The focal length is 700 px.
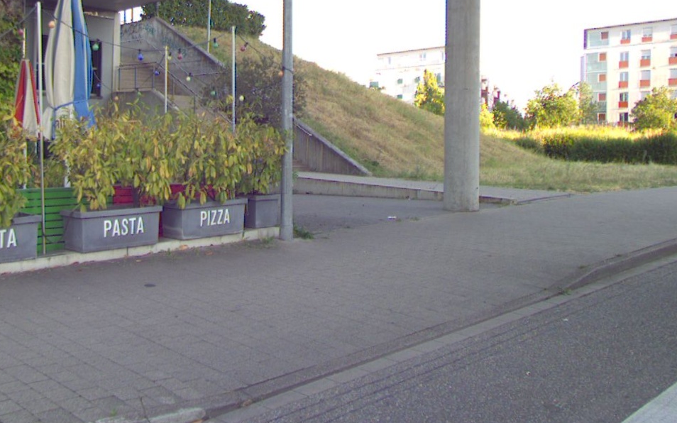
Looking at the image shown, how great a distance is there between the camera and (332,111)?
80.7 ft

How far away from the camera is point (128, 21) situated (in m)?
27.3

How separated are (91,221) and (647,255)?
637 cm

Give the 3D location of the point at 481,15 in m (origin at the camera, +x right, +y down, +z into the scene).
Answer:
(2.46, -3.32, 12.67)

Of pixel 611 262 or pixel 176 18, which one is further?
pixel 176 18

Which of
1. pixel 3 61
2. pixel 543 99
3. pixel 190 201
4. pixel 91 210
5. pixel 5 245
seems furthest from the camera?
pixel 543 99

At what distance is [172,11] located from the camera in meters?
26.7

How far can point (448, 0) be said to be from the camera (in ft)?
41.5

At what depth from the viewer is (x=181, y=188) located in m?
8.51

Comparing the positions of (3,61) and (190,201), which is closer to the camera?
(190,201)

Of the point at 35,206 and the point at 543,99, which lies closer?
the point at 35,206

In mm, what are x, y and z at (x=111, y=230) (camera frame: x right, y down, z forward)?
(-2382, 206, 7191)

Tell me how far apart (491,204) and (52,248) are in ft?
28.5

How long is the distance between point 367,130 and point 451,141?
11646mm

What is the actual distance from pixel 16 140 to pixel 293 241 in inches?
143

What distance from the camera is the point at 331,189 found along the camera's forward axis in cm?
1700

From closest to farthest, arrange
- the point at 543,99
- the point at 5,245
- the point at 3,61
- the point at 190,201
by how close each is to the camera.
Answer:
the point at 5,245, the point at 190,201, the point at 3,61, the point at 543,99

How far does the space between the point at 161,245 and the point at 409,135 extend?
19.7m

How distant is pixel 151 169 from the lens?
756 cm

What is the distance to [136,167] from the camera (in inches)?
287

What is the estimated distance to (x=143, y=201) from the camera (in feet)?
25.8

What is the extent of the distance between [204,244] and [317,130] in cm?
1355

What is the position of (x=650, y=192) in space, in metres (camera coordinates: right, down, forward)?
(6.66, -0.47, 16.76)
